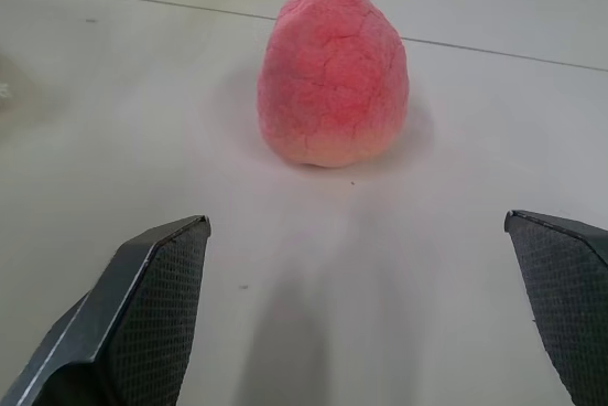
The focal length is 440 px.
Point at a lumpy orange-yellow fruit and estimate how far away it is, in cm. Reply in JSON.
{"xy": [332, 83], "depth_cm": 14.8}
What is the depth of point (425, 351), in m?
0.123
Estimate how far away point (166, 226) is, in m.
0.091
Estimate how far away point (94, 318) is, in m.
0.061
